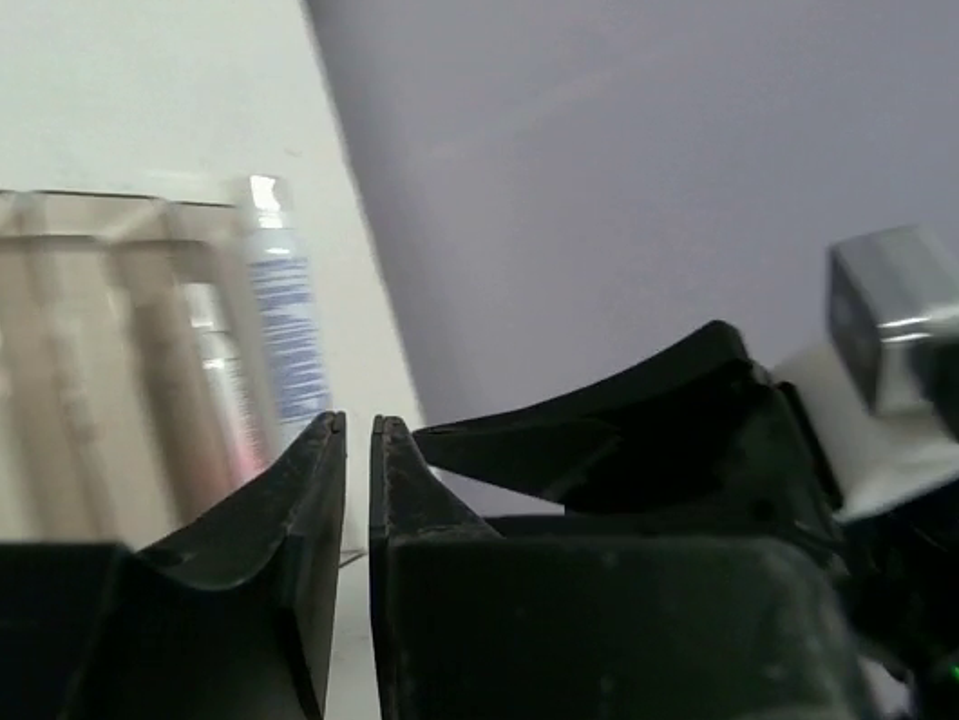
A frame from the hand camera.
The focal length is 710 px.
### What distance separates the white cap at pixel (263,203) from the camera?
Approx. 406 millimeters

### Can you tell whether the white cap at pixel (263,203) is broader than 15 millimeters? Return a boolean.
True

